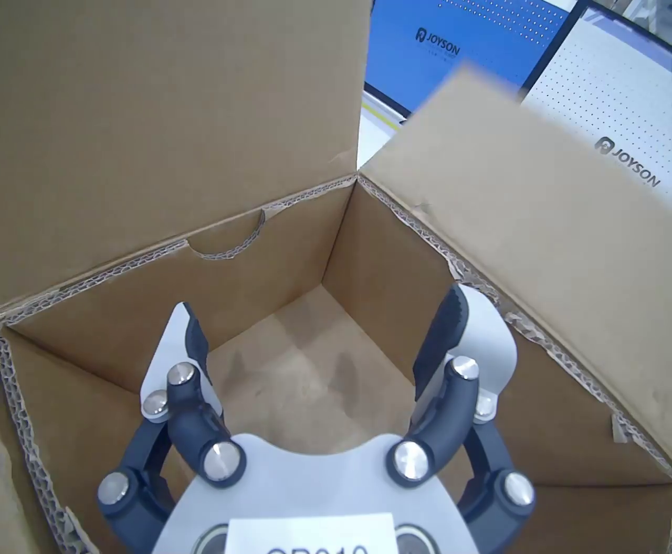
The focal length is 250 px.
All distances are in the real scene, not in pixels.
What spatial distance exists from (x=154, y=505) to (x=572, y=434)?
0.234m

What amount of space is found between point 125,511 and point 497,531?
98mm

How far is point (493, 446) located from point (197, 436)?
0.087 metres

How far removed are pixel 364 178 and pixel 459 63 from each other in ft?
7.671

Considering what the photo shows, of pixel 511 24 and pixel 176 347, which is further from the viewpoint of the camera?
pixel 511 24

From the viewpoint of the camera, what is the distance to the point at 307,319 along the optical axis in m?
0.297

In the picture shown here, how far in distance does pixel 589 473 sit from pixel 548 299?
0.401 ft

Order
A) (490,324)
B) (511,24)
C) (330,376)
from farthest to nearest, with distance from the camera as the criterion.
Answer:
1. (511,24)
2. (330,376)
3. (490,324)

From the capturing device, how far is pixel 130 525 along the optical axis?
0.205 ft

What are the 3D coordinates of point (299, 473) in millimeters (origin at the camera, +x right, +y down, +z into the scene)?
(-7, 47, 62)

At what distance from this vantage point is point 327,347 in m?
0.284

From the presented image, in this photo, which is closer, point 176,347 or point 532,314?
point 176,347

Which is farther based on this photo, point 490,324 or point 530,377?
point 530,377

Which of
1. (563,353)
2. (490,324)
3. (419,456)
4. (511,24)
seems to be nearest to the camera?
(419,456)

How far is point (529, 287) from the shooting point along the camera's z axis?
0.546 feet

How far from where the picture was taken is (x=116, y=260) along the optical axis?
0.131 m

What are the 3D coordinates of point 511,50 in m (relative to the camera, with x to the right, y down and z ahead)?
(1.191, -1.492, 1.464)

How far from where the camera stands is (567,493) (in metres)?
0.173

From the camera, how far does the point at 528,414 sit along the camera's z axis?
0.592 ft

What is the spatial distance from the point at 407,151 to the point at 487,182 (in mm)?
67

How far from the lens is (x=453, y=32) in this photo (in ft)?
5.405

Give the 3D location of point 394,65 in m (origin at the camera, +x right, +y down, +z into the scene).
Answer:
(0.587, -1.855, 2.074)

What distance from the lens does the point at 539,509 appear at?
189mm
